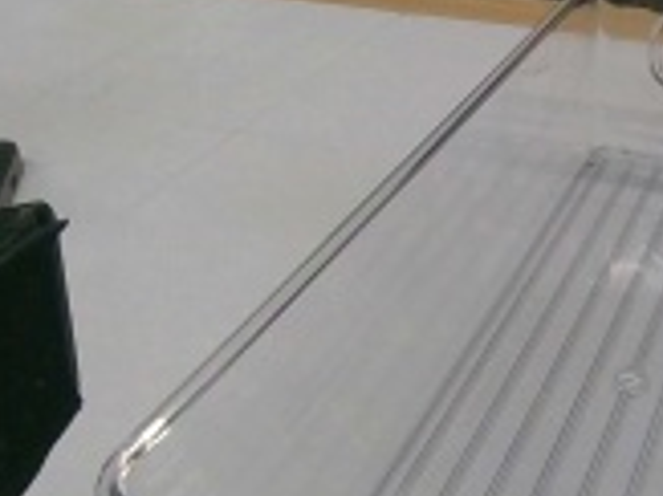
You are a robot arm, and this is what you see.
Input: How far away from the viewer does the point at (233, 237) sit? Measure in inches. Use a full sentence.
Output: The point at (233, 237) sits 12.6 in from the camera.
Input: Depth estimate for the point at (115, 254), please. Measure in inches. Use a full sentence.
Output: The distance between the lens and the point at (115, 254) is 12.6 in.
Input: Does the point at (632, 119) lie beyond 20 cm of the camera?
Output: Yes
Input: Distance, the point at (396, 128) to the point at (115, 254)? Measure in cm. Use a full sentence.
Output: The point at (115, 254) lies at a distance from the point at (396, 128) of about 12.9 cm.
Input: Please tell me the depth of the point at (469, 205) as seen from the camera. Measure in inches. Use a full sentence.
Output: Along the camera's viewing axis, the point at (469, 205) is 9.3 in out.
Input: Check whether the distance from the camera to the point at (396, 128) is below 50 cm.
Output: Yes
